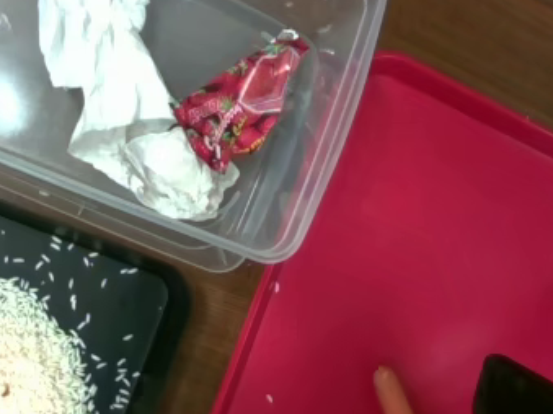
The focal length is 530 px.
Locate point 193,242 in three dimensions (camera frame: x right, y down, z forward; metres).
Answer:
(-0.059, 0.024, 0.365)

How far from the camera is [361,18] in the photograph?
1.027 feet

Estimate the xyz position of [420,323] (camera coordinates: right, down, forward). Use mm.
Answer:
(108, 88, 416)

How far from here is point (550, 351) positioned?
1.480 feet

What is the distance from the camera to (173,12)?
369mm

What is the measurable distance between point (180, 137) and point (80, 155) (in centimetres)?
6.5

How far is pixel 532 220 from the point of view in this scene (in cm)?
45.6

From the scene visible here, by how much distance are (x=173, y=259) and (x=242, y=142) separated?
0.309 feet

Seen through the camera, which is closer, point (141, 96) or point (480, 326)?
point (141, 96)

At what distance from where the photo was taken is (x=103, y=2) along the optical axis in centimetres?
32.1

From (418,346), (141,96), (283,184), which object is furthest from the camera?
(418,346)

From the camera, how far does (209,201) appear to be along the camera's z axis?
1.050ft

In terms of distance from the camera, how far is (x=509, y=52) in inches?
18.29

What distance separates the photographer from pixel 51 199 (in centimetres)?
33.8

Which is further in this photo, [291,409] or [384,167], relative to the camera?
[384,167]

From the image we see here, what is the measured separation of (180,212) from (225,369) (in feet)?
0.425

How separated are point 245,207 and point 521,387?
29.8 centimetres

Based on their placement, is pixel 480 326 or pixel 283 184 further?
pixel 480 326

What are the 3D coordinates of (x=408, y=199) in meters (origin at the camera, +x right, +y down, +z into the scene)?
(0.101, -0.006, 0.421)

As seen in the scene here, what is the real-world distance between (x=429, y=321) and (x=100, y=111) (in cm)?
28.7

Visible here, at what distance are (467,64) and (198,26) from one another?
0.743ft

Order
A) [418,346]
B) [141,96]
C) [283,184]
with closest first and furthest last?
[141,96] < [283,184] < [418,346]

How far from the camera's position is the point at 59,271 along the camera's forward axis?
1.105 ft
